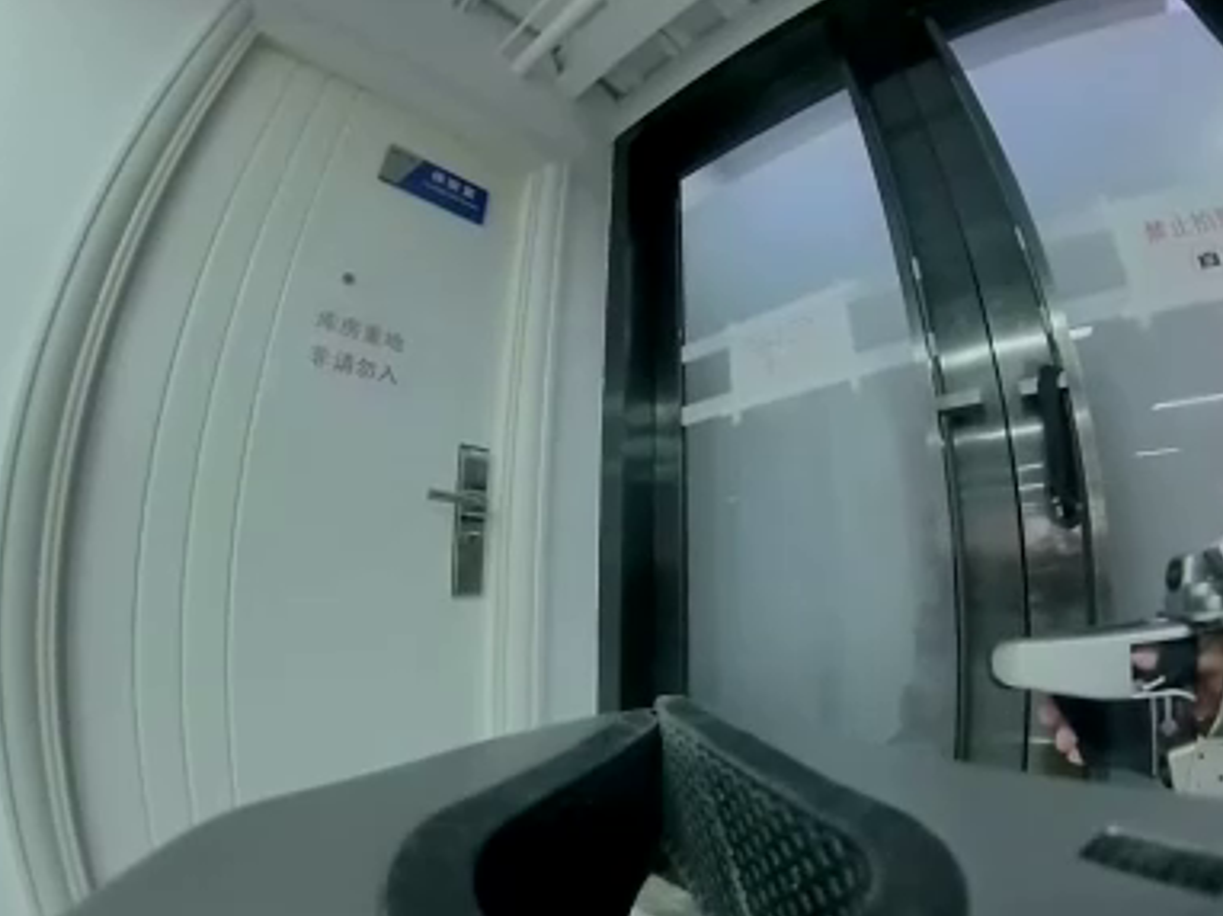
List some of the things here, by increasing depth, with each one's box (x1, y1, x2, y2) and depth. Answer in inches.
white door: [64, 45, 525, 881]; 32.4 in
white paper sign: [730, 288, 855, 407]; 43.6 in

